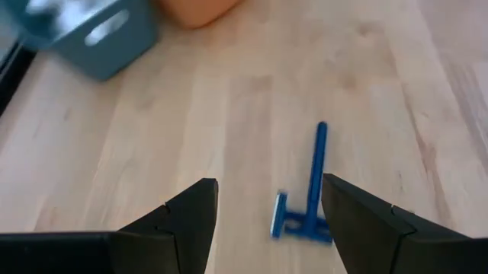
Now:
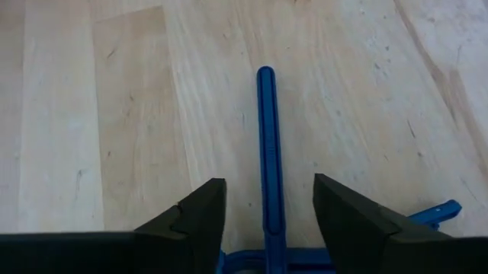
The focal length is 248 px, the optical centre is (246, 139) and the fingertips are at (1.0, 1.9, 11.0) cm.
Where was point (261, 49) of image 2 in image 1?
[322, 111]
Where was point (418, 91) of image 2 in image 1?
[409, 152]
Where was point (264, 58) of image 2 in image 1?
[323, 117]
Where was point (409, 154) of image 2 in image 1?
[395, 186]
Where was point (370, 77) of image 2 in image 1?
[383, 139]
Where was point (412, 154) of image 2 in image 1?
[397, 187]
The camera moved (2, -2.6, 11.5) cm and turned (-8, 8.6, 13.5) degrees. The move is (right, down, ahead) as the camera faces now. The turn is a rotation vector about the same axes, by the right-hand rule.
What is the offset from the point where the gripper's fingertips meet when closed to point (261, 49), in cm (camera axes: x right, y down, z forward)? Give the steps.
Match in image 1: (322, 111)
Lens distortion: small
With the camera's turn undone = (322, 111) rotated by (8, -8.6, -13.5) degrees = (272, 64)
Parallax in y = 64 - 49 = 15 px
Pixels from centre = 64 - 139 = -75 px
Depth = (focal length * move down - pixels from centre * move ahead) / parallax = (248 * (-2.6) - (-75) * 11.5) / 15 = (-644.8 - (-862.5)) / 15 = 217.7 / 15 = 14.5 cm
Right of the camera = (x - centre x) * depth / focal length = (261 - 246) * 14.5 / 248 = 0.9 cm
Down from the camera = (y - centre y) * depth / focal length = (49 - 139) * 14.5 / 248 = -5.3 cm
Offset = (right, down, depth) - fingertips = (0.9, -5.3, 14.5) - (1.0, 1.9, 11.0) = (-0.1, -7.2, 3.5) cm
If I closed now, would that point be between the fingertips? no
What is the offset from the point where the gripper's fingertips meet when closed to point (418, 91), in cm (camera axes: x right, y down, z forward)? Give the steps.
Match in image 1: (409, 152)
Lens distortion: small
With the camera's turn undone = (409, 152) rotated by (8, -8.6, -13.5) degrees = (357, 86)
Parallax in x = 357 - 418 = -61 px
Pixels from centre = 357 - 246 = 111 px
Depth = (focal length * move right - pixels from centre * move ahead) / parallax = (248 * 2 - 111 * 11.5) / (-61) = (496 - 1276.5) / (-61) = -780.5 / (-61) = 12.8 cm
Right of the camera: about 9.0 cm
Down from the camera: about -2.5 cm
Offset = (right, down, depth) - fingertips = (9.0, -2.5, 12.8) - (1.0, 1.9, 11.0) = (8.0, -4.4, 1.8) cm
If I closed now, would that point be between the fingertips? no
